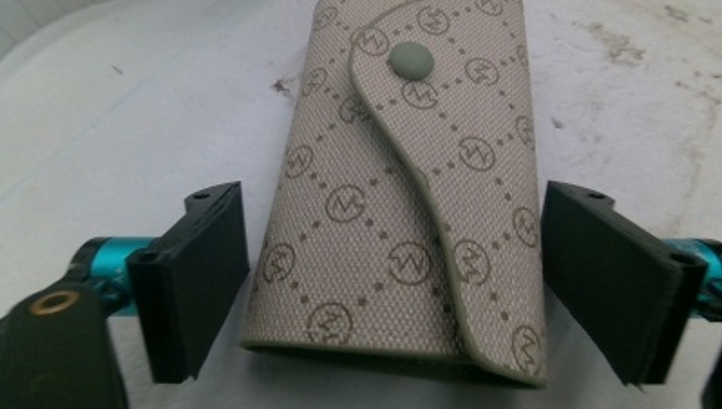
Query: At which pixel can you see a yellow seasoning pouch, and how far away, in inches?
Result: I don't see the yellow seasoning pouch anywhere in the frame.
Query: Any pouch in view?
Result: yep
Query: Are the camera and the spot at pixel x=415, y=49 more than 2in apart?
Result: yep
